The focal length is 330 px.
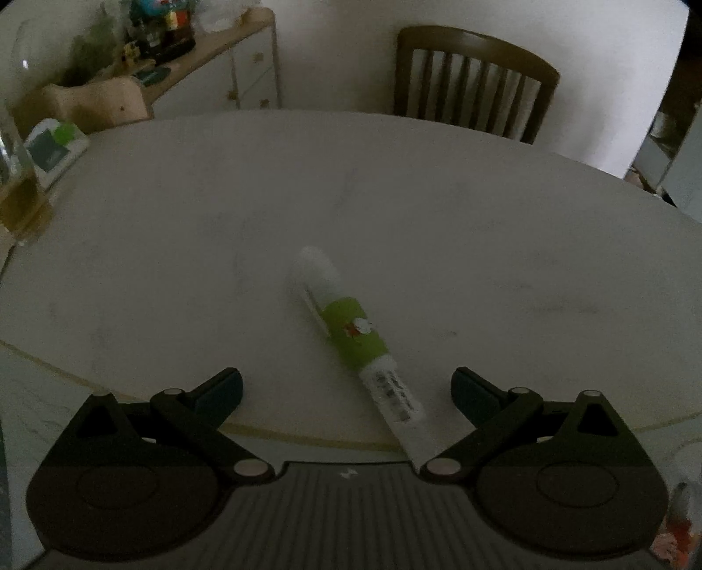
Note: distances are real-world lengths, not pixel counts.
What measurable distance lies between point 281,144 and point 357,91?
0.749 meters

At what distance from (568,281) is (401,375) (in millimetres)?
147

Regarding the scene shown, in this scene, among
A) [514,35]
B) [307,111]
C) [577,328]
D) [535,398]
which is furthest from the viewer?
[514,35]

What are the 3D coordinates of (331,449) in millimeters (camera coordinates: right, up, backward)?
(-7, -72, -139)

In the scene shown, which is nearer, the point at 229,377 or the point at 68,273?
the point at 229,377

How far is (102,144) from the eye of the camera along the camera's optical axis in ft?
0.978

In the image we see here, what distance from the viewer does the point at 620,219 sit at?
0.249 metres

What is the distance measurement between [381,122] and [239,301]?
0.235 m

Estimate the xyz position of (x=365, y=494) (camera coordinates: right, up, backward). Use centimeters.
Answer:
(0.3, -3.7, -5.2)

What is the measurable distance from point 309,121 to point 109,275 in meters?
0.234

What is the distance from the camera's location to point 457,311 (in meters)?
0.183

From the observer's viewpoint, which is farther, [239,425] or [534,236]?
[534,236]

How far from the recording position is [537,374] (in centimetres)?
16.1

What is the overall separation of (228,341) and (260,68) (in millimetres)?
792

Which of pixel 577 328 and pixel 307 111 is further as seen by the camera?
pixel 307 111

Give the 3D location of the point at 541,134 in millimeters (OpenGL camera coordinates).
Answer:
(637, 520, -857)

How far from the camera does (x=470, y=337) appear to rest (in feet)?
0.569

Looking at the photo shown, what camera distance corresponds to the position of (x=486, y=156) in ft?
0.913

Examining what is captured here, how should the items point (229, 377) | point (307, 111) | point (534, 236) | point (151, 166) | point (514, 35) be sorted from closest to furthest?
1. point (229, 377)
2. point (534, 236)
3. point (151, 166)
4. point (307, 111)
5. point (514, 35)

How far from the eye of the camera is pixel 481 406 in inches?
4.31

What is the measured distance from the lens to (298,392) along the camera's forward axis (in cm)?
15.4

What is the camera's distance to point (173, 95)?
37.1 centimetres

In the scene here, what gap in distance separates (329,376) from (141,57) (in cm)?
78.1
